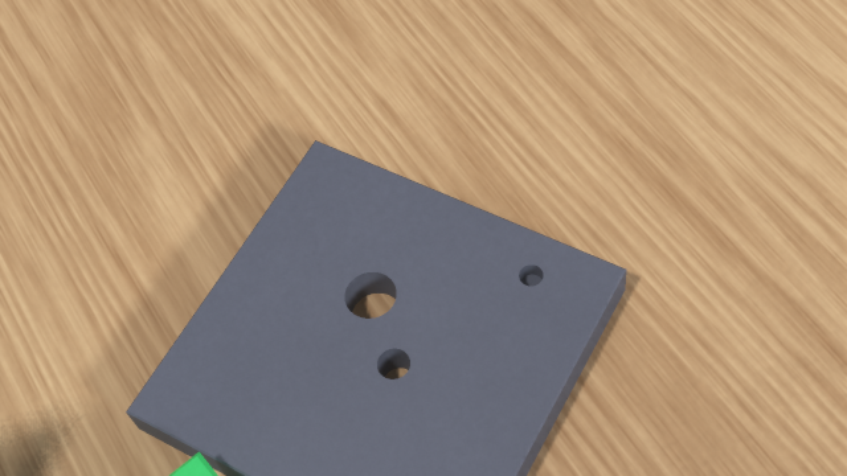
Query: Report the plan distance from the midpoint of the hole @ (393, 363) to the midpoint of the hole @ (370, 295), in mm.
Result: 21
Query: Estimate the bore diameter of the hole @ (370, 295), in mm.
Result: 14
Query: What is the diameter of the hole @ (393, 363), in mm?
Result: 8
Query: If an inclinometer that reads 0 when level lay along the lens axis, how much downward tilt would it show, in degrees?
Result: 59
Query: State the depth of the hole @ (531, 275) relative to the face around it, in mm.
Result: 5
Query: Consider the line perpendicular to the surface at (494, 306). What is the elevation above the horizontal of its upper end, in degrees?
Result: 90
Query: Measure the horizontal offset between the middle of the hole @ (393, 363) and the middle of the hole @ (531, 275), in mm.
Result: 42
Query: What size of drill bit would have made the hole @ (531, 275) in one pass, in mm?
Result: 6
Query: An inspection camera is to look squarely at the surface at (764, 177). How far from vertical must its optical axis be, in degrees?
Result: 0
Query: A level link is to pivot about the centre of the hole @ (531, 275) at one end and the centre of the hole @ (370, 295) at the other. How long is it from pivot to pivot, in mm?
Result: 41
